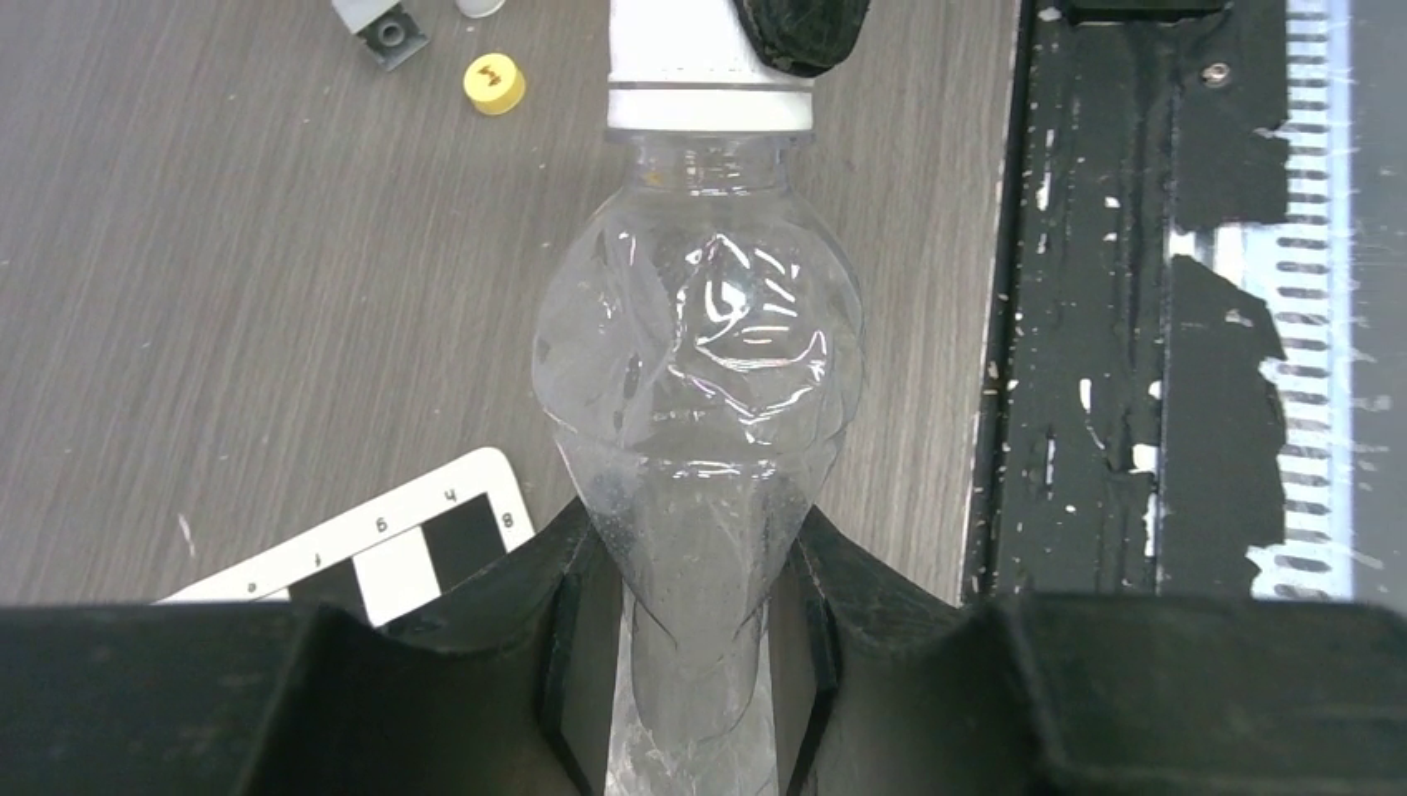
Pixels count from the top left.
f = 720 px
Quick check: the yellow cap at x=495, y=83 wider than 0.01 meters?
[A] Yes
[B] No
A
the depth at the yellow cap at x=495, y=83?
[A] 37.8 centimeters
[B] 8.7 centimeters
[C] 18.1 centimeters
A
